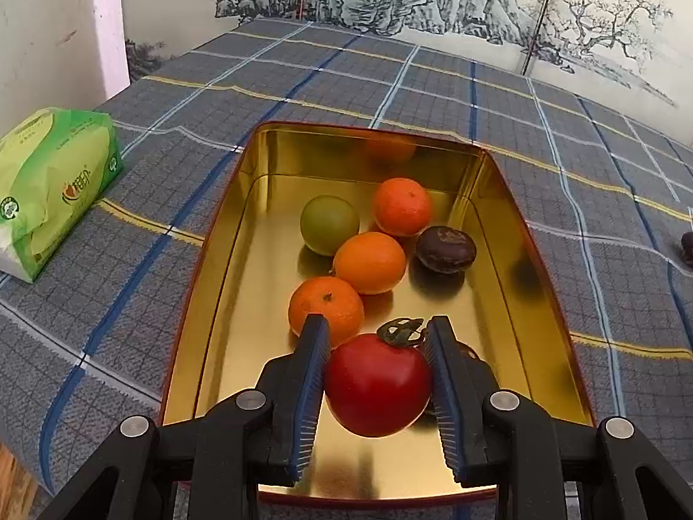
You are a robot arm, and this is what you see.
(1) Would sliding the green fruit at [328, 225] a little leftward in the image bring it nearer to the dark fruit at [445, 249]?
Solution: no
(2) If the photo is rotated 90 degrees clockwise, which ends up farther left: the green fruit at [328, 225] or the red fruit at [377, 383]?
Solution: the red fruit
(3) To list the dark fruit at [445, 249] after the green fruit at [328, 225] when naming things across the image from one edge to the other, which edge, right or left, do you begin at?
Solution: left
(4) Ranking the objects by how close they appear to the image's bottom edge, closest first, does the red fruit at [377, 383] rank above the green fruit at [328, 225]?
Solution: yes
